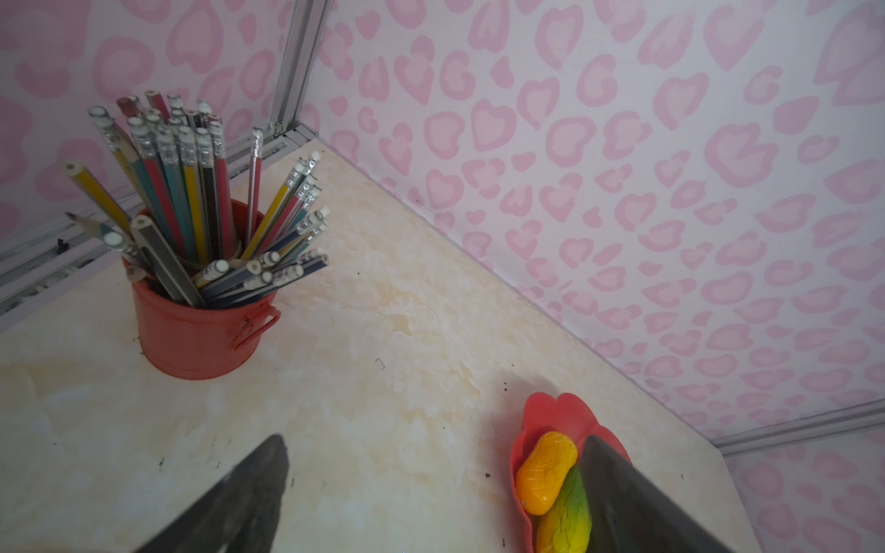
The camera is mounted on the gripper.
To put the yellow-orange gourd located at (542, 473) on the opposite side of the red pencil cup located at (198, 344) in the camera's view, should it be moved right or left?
Left
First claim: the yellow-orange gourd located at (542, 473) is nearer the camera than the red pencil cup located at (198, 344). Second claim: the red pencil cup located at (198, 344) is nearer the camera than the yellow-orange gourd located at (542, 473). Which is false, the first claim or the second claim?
The first claim
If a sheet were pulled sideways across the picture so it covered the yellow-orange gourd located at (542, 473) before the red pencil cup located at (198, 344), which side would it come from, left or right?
Right
